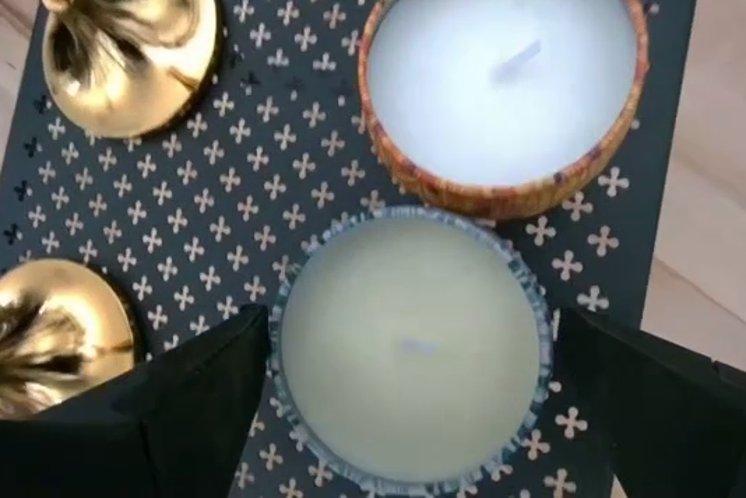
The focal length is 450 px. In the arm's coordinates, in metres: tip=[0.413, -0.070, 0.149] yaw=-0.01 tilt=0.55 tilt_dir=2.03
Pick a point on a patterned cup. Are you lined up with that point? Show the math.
Patterned cup: pixel (408, 343)
Spot straight below the gripper: (419, 330)
Offset right in the image ≈ 0.000 m
Offset up in the image ≈ -0.002 m
Image right, in the arm's axes = (cos(yaw), sin(yaw)) = (cos(-0.01), sin(-0.01)) = (1.000, -0.010)
Image up, in the arm's axes = (-sin(yaw), cos(yaw)) = (0.010, 1.000)
Move = offset right · image right + offset up · image up = 0.000 · (1.000, -0.010) + (-0.002) · (0.010, 1.000) = (0.000, -0.002) m
Goal = tip + move = (0.413, -0.070) + (0.000, -0.002) = (0.413, -0.072) m
Distance to move = √(0.000² + (-0.002)²) = 0.002 m
Lined up (within 0.02 m)? 0.002 < 0.02, so yes
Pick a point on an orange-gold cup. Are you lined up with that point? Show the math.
Orange-gold cup: pixel (500, 91)
Spot straight below the gripper: (419, 330)
Offset right in the image ≈ 0.022 m
Offset up in the image ≈ 0.049 m
Image right, in the arm's axes = (cos(yaw), sin(yaw)) = (cos(-0.01), sin(-0.01)) = (1.000, -0.010)
Image up, in the arm's axes = (-sin(yaw), cos(yaw)) = (0.010, 1.000)
Move = offset right · image right + offset up · image up = 0.022 · (1.000, -0.010) + 0.049 · (0.010, 1.000) = (0.022, 0.049) m
Goal = tip + move = (0.413, -0.070) + (0.022, 0.049) = (0.435, -0.021) m
Distance to move = √(0.022² + 0.049²) = 0.054 m
Lined up (within 0.02 m)? 0.054 ≥ 0.02, so no
